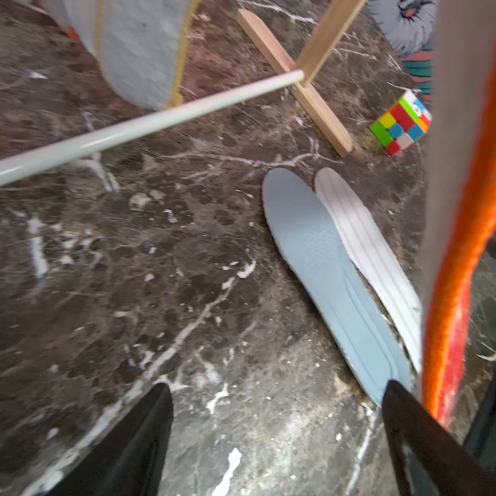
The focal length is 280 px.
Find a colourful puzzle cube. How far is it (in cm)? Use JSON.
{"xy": [403, 124], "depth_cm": 40.8}
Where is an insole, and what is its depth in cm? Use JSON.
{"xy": [299, 221], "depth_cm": 29.3}
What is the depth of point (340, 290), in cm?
28.3
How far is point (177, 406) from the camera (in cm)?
18.8
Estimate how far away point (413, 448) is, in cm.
7.5
